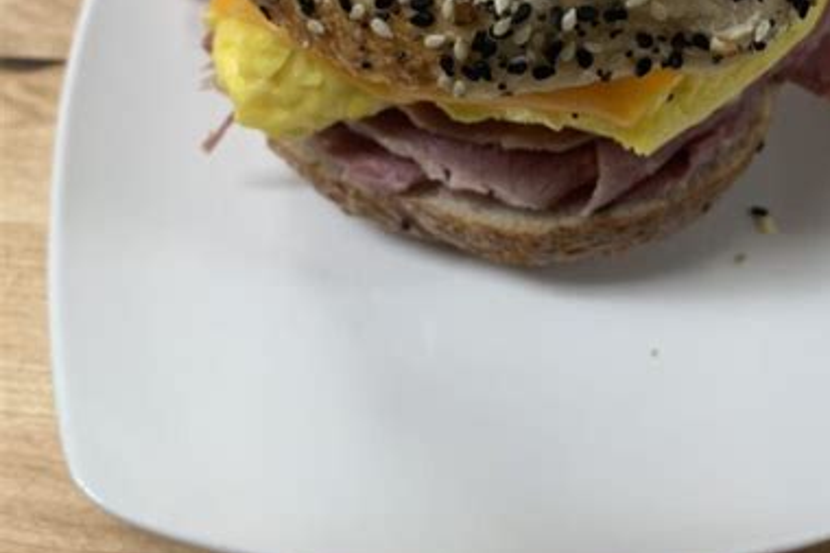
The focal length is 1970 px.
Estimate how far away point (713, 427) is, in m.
0.342
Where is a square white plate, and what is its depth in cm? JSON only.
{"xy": [536, 368], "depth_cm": 34.9}
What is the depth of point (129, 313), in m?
0.349
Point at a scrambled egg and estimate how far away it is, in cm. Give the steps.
Pixel: (335, 95)
Opposite edges: (217, 73), (785, 55)
Apparent size = sqrt((785 - 217)**2 + (73 - 55)**2) = 568 px
Actual size ~ 9.9 cm
Depth = focal length * actual size / apparent size = 1970 * 9.9 / 568 = 34.3 cm
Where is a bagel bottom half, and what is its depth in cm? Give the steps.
Pixel: (527, 224)
Opposite edges: (282, 158), (741, 171)
Apparent size = sqrt((741 - 282)**2 + (171 - 158)**2) = 459 px
Actual size ~ 8.3 cm
Depth = focal length * actual size / apparent size = 1970 * 8.3 / 459 = 35.6 cm
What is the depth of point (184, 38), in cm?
38.7
